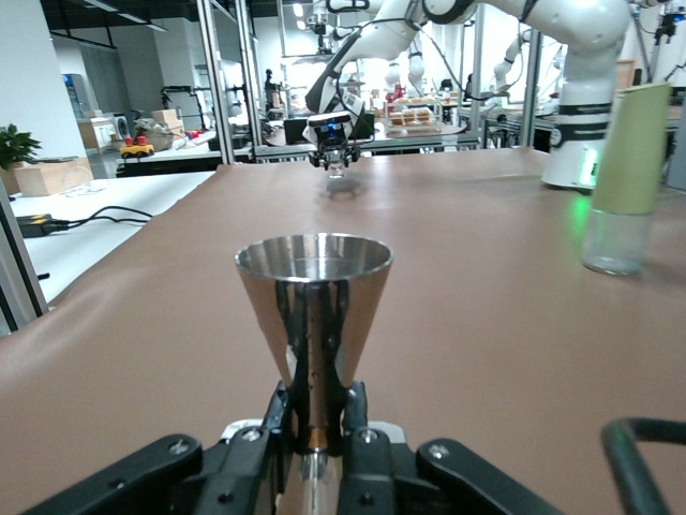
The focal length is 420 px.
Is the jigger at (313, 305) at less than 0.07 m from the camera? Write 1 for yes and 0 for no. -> 0
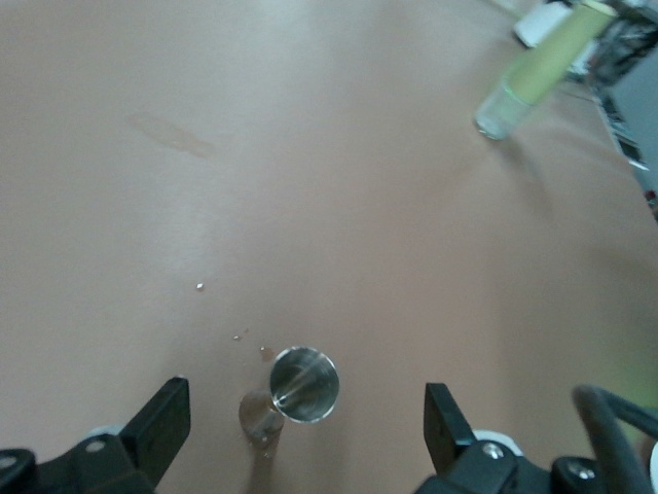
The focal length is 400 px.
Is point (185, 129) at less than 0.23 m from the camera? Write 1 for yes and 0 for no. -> 0
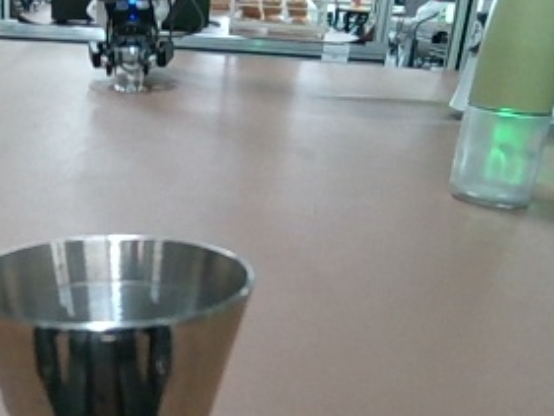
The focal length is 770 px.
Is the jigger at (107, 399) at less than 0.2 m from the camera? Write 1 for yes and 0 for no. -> 1
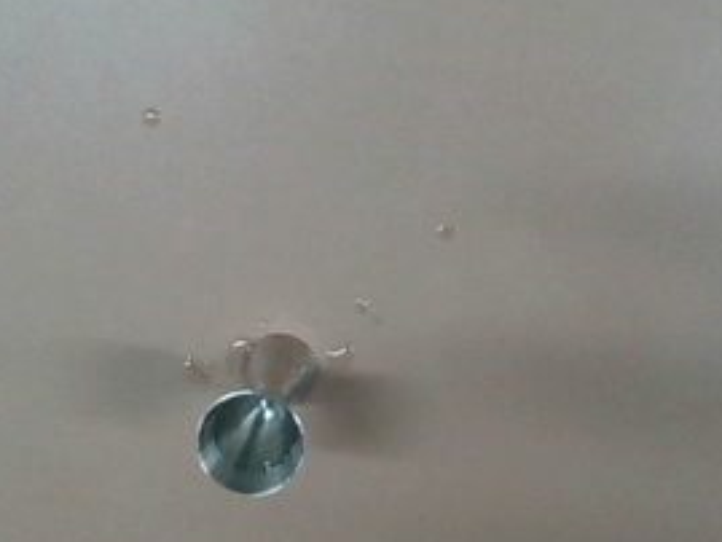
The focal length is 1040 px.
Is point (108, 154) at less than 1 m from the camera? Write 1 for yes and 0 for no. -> 1
